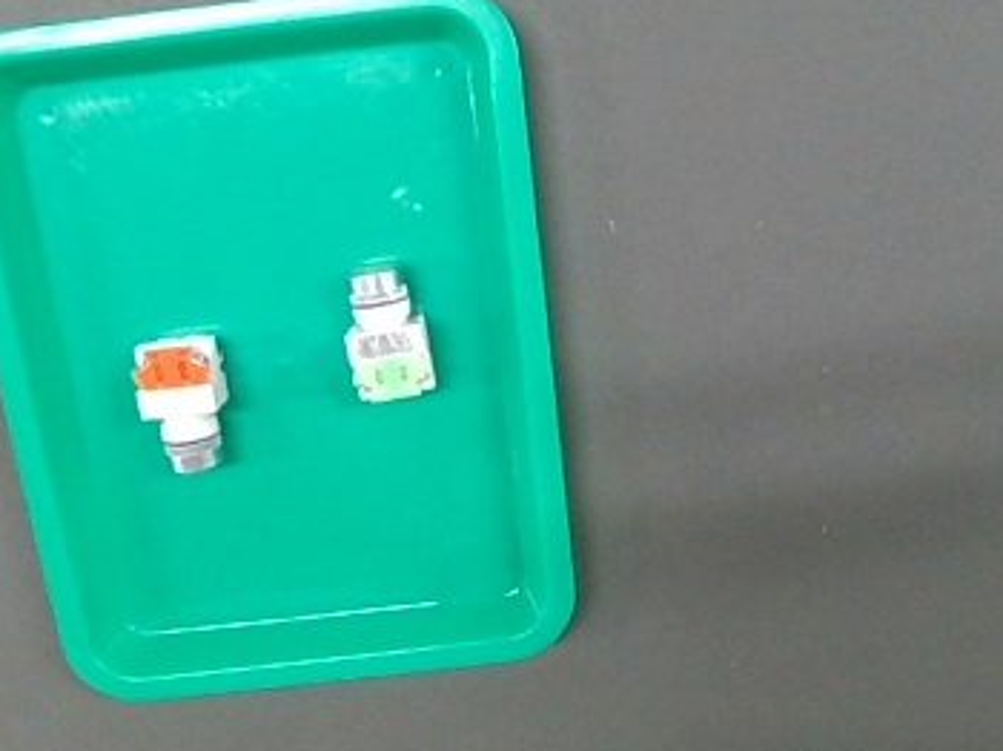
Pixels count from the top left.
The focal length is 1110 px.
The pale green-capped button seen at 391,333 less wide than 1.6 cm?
Nope.

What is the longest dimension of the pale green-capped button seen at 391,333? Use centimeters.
Roughly 6.4 cm.

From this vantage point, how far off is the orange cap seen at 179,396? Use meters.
Estimated at 0.531 m.

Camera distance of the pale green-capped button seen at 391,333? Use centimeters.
I'd say 52.4 cm.

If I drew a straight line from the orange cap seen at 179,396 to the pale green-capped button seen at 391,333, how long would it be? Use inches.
They're about 4.2 in apart.

